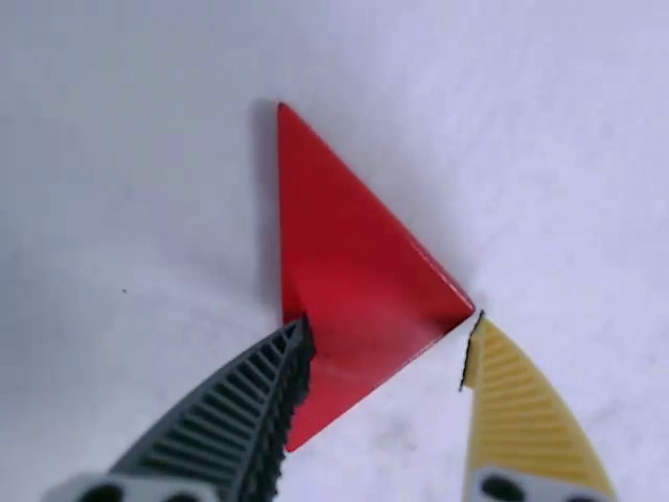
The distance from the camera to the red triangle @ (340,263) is 11.7cm.
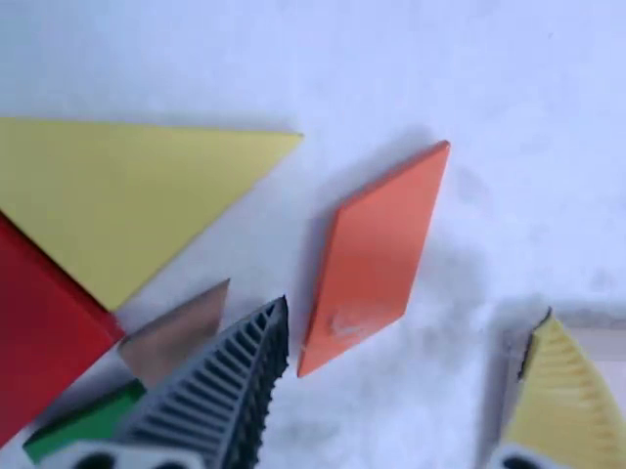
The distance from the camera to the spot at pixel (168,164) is 11.2cm.
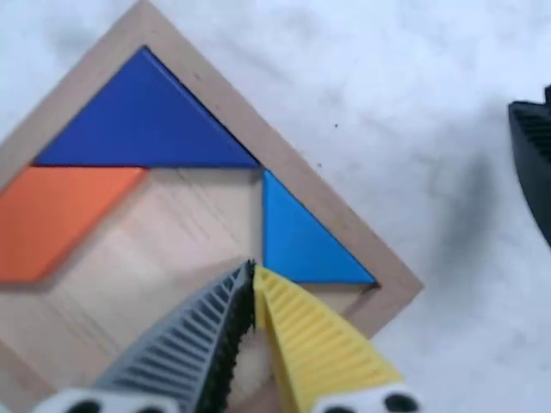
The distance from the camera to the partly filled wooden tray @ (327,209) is 12.1cm.
